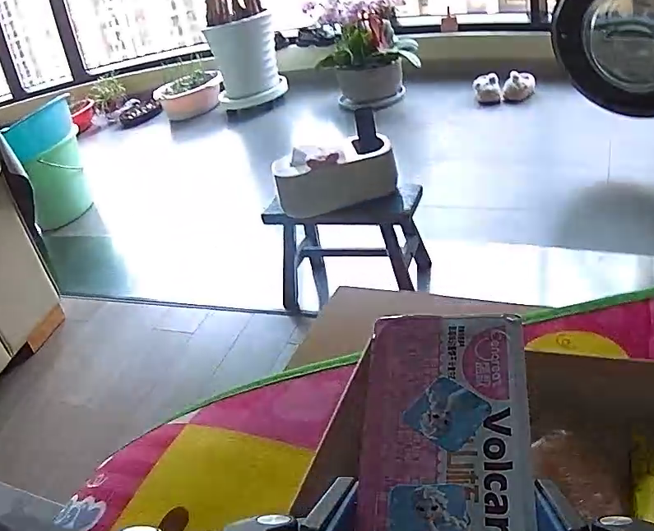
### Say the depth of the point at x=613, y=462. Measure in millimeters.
301 mm

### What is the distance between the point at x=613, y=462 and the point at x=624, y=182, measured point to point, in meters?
1.535 m

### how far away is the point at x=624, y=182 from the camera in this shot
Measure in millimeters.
1623 mm

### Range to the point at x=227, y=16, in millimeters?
2515 mm

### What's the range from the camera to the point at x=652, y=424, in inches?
12.1 in

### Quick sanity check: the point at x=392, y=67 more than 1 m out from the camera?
Yes

